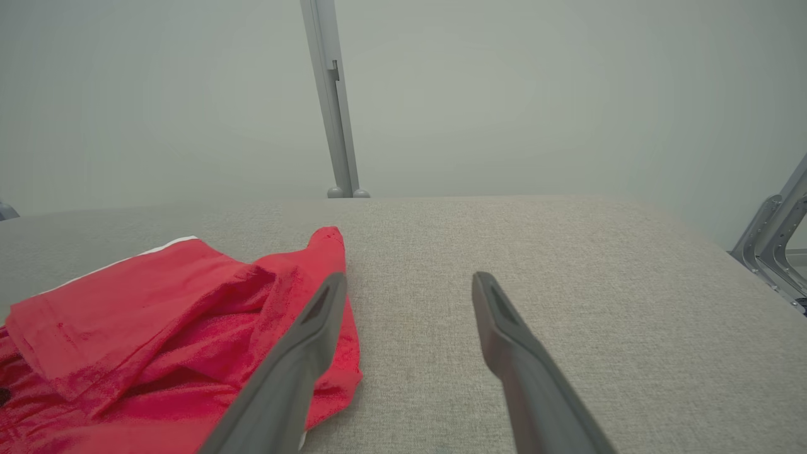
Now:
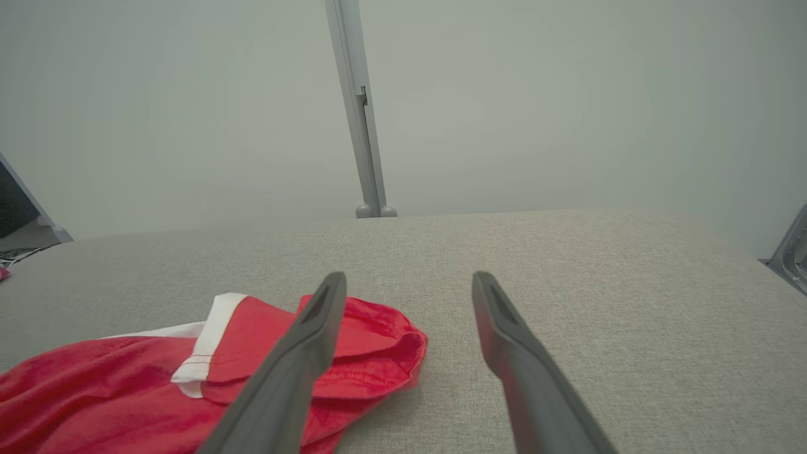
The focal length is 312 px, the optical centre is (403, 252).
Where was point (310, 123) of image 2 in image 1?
[279, 99]
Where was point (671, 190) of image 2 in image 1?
[641, 182]
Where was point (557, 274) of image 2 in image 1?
[524, 256]
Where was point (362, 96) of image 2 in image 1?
[333, 70]
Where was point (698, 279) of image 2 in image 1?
[662, 264]
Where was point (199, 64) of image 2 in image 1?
[158, 29]
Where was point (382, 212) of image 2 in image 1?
[354, 194]
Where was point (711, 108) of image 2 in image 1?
[683, 100]
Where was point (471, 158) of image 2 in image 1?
[447, 142]
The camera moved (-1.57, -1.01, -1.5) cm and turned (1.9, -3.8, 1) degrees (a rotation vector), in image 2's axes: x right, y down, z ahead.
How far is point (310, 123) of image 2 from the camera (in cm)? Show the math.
Match in image 1: (279, 99)
Lens distortion: small
With the camera's turn undone = (279, 99) rotated by (-1.9, 3.8, -1) degrees = (302, 117)
Parallax in x = 302 − 310 = -8 px, too small to triangulate
Depth ≈ 68.5 cm
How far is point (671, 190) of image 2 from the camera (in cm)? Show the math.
Match in image 1: (641, 182)
Lens distortion: small
With the camera's turn undone = (641, 182) rotated by (-1.9, 3.8, -1) degrees = (672, 185)
Parallax in y = 185 − 190 = -5 px, too small to triangulate
Depth ≈ 66.7 cm
